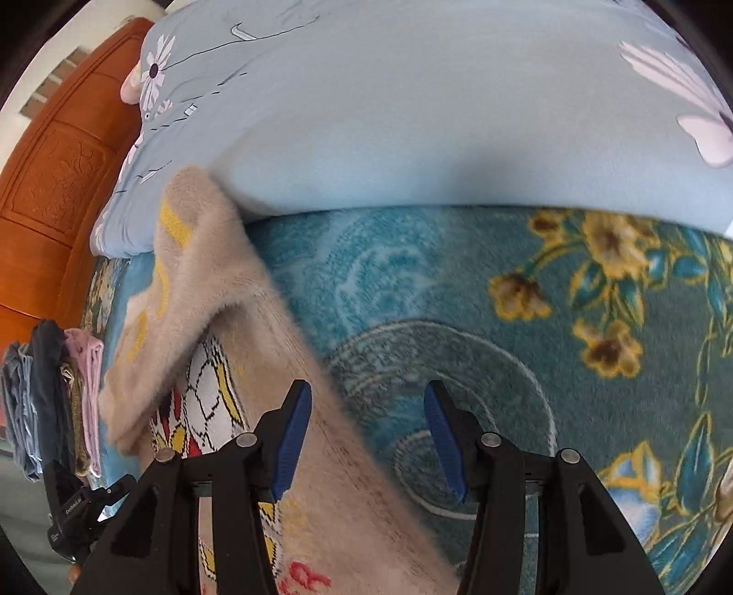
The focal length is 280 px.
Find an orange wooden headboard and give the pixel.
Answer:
[55,160]

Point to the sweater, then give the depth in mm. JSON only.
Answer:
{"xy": [220, 330], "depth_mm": 185}

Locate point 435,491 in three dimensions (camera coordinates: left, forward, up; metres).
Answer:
(-0.036, 0.118, -0.090)

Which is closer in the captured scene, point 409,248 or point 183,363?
point 409,248

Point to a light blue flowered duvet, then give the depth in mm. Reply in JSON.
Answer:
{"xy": [435, 115], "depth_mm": 124}

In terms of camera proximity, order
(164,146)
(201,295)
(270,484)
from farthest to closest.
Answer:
1. (164,146)
2. (201,295)
3. (270,484)

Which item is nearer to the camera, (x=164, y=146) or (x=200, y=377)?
(x=200, y=377)

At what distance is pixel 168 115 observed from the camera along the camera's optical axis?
15.76 inches

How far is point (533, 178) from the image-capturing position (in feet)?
0.370

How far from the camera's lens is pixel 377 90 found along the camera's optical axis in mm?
148

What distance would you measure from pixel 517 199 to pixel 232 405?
21.6cm

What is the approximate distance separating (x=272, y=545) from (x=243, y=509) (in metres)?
0.138

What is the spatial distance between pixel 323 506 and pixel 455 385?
9.5 cm

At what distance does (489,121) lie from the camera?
0.360 feet

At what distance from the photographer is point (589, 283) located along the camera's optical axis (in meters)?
0.109

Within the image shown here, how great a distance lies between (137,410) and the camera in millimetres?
183

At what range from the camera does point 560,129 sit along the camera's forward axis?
0.092 meters

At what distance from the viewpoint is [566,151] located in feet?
0.311

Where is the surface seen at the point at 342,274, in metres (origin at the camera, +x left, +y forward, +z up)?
(0.014, 0.173, 0.024)

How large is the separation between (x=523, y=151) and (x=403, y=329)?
11.5cm
